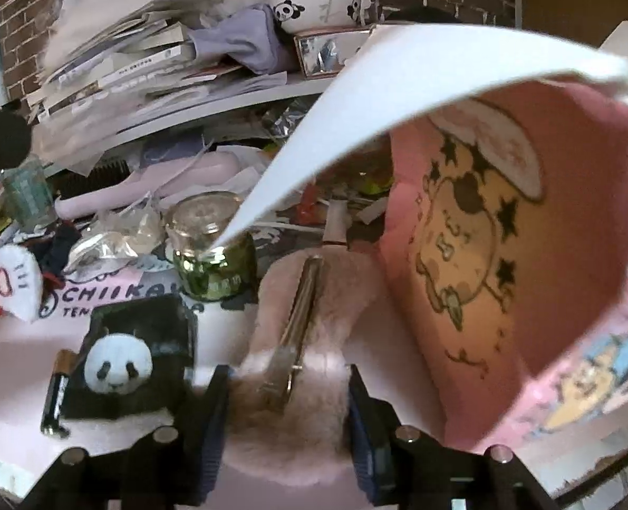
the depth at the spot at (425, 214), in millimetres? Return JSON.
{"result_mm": 152}
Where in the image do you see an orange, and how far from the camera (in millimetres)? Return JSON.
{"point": null, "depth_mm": null}
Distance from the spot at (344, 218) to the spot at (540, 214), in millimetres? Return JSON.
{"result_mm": 165}
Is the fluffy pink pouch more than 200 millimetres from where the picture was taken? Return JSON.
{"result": false}
